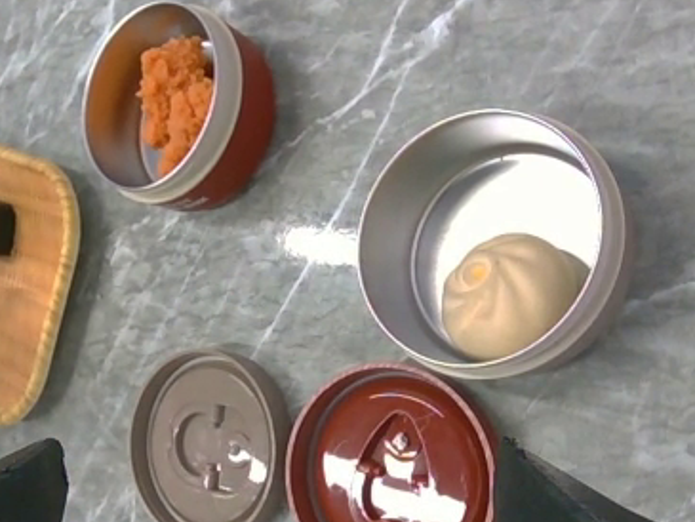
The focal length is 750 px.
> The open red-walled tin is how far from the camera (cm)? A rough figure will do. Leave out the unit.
42
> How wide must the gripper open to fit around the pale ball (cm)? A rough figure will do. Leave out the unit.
6
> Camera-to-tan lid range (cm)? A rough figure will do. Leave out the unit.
46
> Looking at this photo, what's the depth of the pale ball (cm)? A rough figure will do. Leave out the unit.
31
